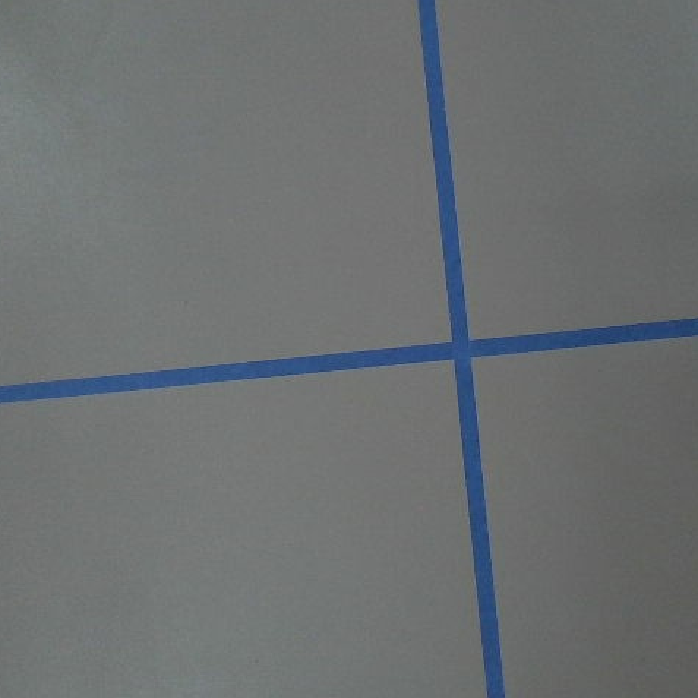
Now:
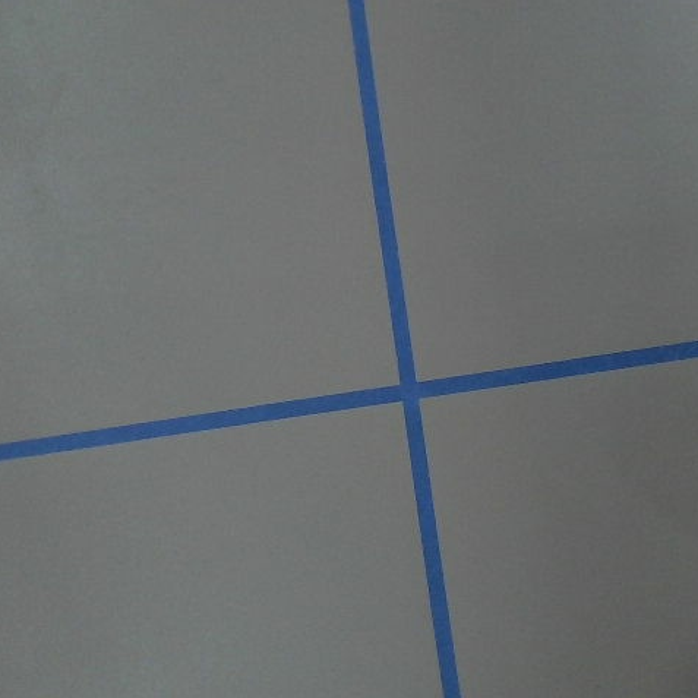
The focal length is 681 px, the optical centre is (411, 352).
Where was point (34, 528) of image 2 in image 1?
[288, 479]
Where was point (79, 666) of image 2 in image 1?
[336, 604]
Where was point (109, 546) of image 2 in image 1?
[355, 494]
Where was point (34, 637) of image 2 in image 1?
[294, 578]
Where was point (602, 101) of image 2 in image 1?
out of view
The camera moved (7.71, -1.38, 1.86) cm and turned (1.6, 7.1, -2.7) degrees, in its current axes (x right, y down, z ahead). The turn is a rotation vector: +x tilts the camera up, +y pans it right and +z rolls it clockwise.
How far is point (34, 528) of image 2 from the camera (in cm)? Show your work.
Same point in image 1: (288, 479)
Lens distortion: small
With the camera's turn undone = (288, 479) rotated by (-1.6, -7.1, 2.7) degrees = (191, 495)
Parallax in x = 191 - 34 = 157 px
Pixels from centre = 191 - 411 = -220 px
Depth = (focal length · move right - pixels from centre · move ahead) / parallax = (681 · 7.71 - (-220) · 1.86) / 157 = (5250.51 - (-409.2)) / 157 = 5659.71 / 157 = 36.0 cm
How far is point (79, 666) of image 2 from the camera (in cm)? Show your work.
Same point in image 1: (336, 604)
Lens distortion: small
With the camera's turn undone = (336, 604) rotated by (-1.6, -7.1, 2.7) degrees = (235, 626)
Parallax in x = 235 - 79 = 156 px
Pixels from centre = 235 - 411 = -176 px
Depth = (focal length · move right - pixels from centre · move ahead) / parallax = (681 · 7.71 - (-176) · 1.86) / 156 = (5250.51 - (-327.36)) / 156 = 5577.87 / 156 = 35.8 cm
